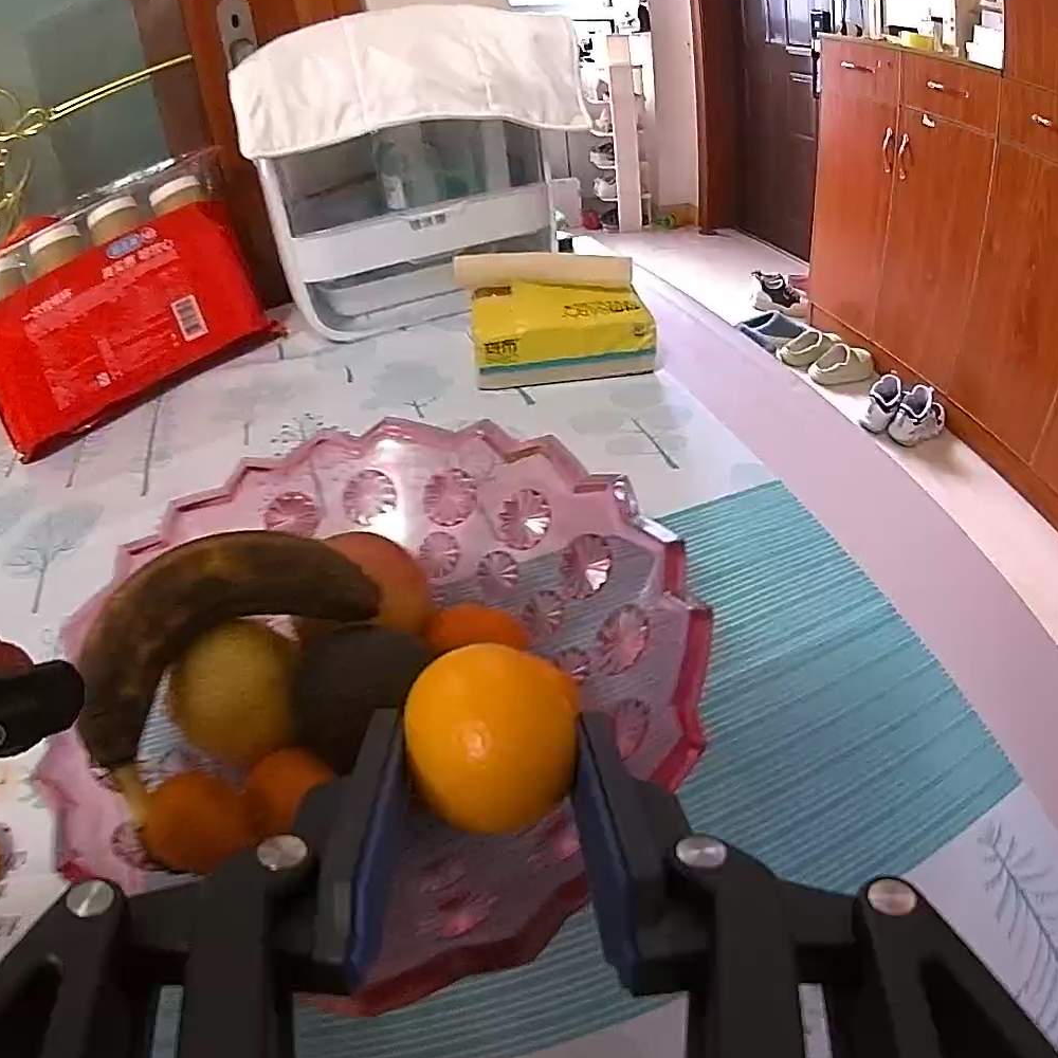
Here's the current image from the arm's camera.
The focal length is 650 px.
**Question:** In the real world, how wide is the orange near (488, 717) (metres)? Digits only.
**Answer:** 0.03

**Question:** Tell me the distance between the camera and the orange near (488, 717). (in metres) Digits only.
**Answer:** 0.10

